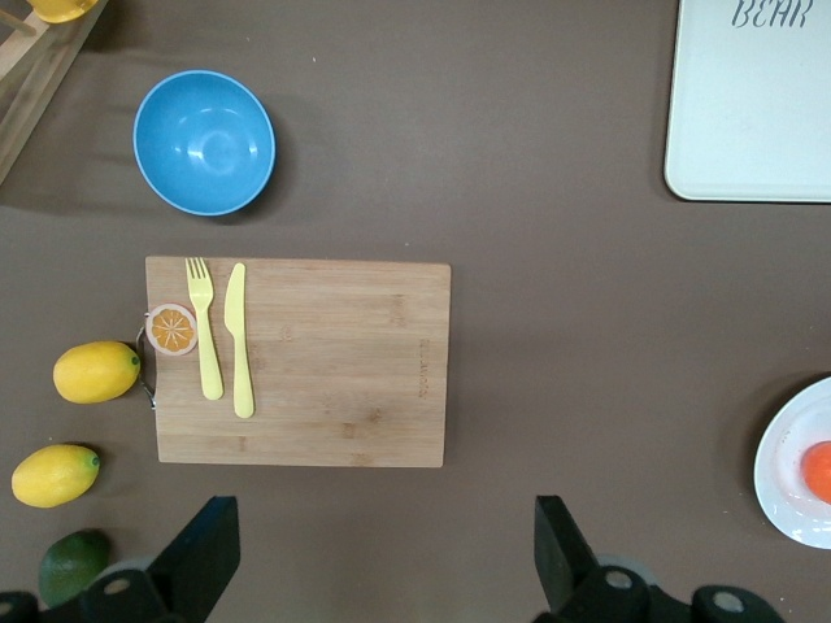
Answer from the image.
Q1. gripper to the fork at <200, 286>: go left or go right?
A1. left

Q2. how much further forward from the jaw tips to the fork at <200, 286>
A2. 15.0 in

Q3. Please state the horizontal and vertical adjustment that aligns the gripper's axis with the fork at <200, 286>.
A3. left 8.9 in and up 2.5 in

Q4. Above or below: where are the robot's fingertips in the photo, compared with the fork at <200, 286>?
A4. below

